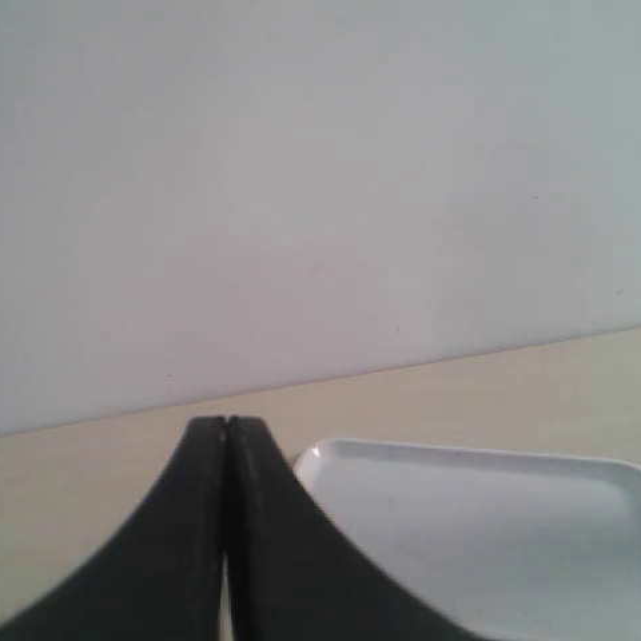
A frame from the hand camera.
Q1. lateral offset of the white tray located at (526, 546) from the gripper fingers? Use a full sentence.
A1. The arm's lateral step to align the jaws with the white tray located at (526, 546) is 196 mm right.

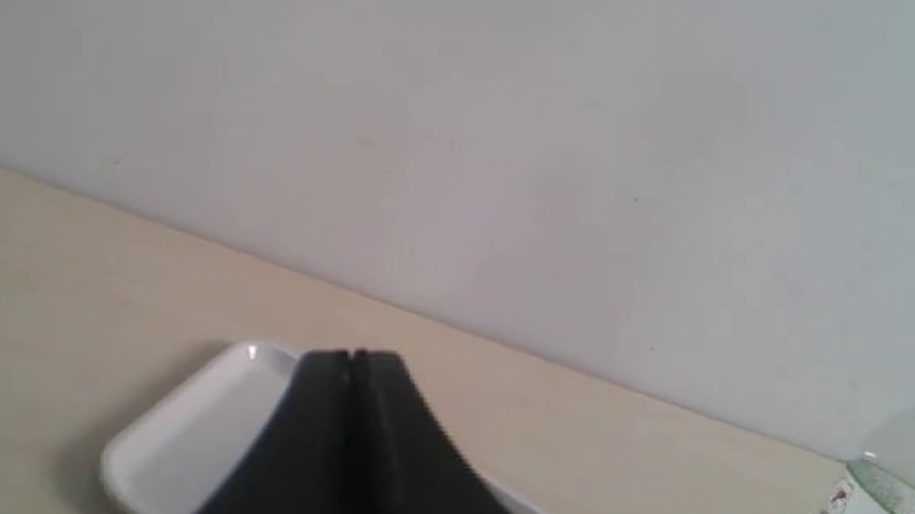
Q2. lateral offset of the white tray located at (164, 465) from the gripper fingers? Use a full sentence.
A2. The arm's lateral step to align the jaws with the white tray located at (164, 465) is 97 mm left.

